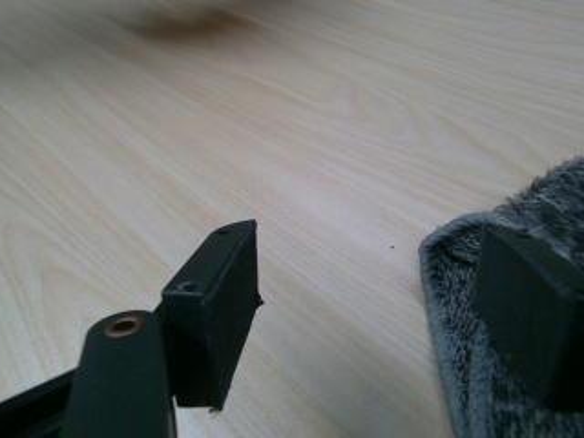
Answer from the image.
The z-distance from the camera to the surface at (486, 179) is 6.9 inches.
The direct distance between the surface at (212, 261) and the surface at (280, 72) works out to 8.2 inches.
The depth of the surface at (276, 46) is 11.1 inches.
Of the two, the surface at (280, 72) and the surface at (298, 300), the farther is the surface at (280, 72).
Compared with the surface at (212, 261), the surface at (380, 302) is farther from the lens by 2.6 inches.
